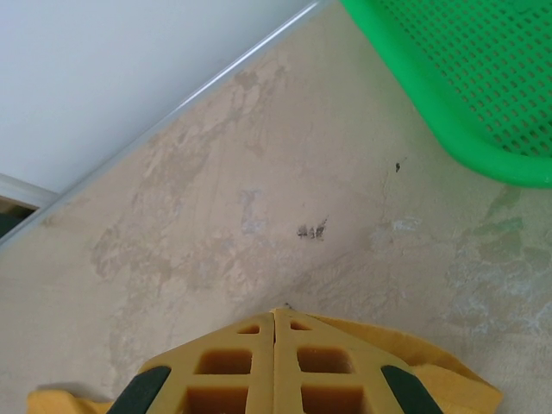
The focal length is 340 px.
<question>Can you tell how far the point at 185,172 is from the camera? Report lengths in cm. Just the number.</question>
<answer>45.9</answer>
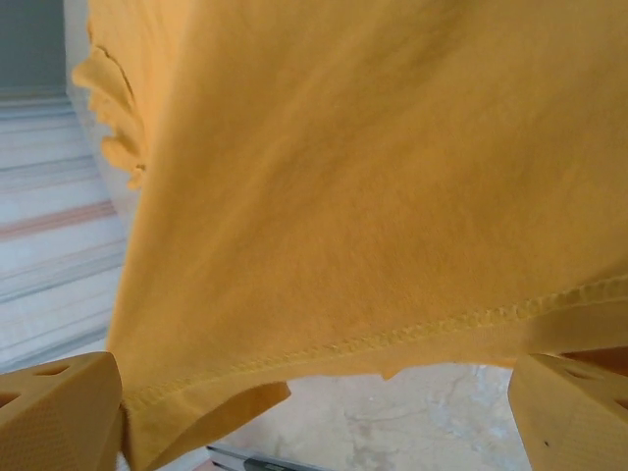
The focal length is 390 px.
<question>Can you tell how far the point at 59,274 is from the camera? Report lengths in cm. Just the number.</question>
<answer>68.3</answer>
